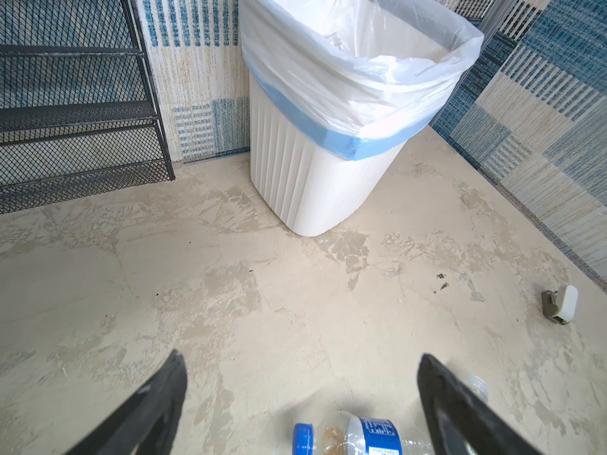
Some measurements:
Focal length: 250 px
Judging by eye, the spot at (233, 276) is 39.6 cm from the camera.
Measured point to point, the spot at (129, 402) and the spot at (588, 181) are 86.1 cm apart.
The camera is separated from the spot at (129, 402) by 7.1 cm.
Measured in 3D, the distance from the spot at (299, 316) to the spot at (233, 276) is 11.6 cm.
Of the spot at (577, 176) and the spot at (300, 404), the one in front from the camera's view is the spot at (300, 404).
Along the camera's viewing axis, the spot at (319, 279) is 42.6 cm out.
Measured from the camera, the spot at (299, 316) is 38.7 cm away.
